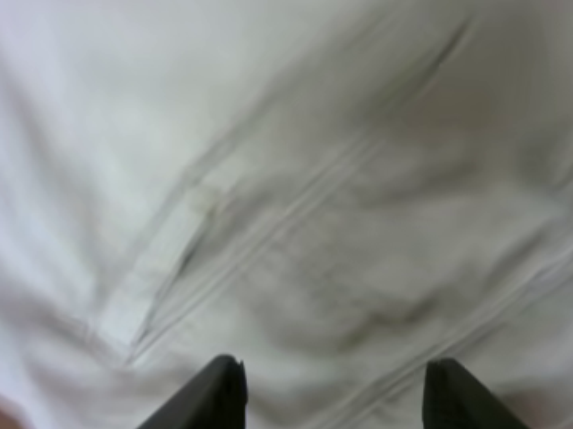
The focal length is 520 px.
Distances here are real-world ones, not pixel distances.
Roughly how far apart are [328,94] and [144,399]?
0.16 metres

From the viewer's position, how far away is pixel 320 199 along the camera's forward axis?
18.8 cm

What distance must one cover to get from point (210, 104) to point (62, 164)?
0.225ft

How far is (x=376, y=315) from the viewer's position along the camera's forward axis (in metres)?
0.20

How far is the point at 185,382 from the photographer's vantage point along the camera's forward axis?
8.92 inches

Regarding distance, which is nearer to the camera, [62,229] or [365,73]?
[365,73]

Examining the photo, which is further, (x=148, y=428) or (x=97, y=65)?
(x=97, y=65)

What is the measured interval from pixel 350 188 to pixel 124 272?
10.1cm

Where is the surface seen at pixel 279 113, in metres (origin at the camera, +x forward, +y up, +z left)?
(0.183, 0.036, 0.002)

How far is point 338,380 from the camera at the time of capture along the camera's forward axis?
0.679ft

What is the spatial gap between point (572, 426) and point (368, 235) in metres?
0.10

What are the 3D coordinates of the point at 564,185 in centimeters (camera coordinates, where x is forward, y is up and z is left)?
(16.3, 1.0, -9.2)

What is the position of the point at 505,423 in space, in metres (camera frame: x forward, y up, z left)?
(0.066, -0.027, -0.029)

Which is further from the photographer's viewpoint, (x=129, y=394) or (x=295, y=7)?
(x=129, y=394)

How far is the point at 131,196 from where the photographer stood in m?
0.21

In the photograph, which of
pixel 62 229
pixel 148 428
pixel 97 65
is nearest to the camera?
pixel 148 428

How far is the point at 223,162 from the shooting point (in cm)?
19.4

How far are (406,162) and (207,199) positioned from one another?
7.6cm

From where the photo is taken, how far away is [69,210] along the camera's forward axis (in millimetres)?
218

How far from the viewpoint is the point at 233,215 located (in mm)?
199

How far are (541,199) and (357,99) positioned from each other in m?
0.07

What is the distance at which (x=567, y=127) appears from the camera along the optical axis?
0.520 ft

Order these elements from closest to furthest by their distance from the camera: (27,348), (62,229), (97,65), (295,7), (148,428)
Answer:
(148,428) → (295,7) → (97,65) → (62,229) → (27,348)
